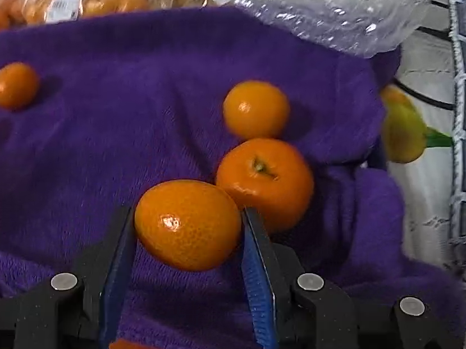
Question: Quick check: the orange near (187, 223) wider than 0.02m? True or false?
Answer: true

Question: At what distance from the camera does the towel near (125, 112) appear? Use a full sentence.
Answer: The picture puts the towel near (125, 112) at a depth of 0.226m.

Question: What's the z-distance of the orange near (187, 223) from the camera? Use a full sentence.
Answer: The depth of the orange near (187, 223) is 0.102m.

